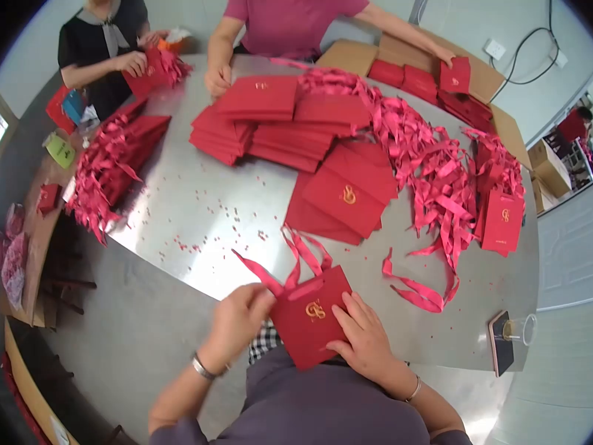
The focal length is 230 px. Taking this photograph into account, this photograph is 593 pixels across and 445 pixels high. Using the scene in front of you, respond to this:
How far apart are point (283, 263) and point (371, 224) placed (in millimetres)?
167

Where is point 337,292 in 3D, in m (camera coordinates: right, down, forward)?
(0.067, 0.114, 0.355)

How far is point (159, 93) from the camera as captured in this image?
1.860ft

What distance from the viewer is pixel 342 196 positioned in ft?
1.30

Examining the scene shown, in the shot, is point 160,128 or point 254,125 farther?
point 160,128

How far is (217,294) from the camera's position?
1.216 ft

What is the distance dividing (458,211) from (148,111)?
92.2 cm

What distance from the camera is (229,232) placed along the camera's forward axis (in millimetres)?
405

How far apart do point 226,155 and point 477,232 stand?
0.58 m

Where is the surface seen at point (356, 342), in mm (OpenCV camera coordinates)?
(87, 177, 293)

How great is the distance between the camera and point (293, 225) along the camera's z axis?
40.3cm

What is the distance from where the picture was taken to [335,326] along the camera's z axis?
0.35 meters

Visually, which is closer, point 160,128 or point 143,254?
point 143,254

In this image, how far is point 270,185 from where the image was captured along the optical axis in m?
0.44

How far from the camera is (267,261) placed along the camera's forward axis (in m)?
0.38

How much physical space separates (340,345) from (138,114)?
0.80m

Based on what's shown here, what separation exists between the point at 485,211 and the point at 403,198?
215mm

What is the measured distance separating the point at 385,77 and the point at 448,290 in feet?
2.62

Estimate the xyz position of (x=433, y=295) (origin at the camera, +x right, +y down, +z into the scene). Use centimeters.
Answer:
(26.0, 13.6, 35.8)

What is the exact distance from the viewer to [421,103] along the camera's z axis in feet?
2.16
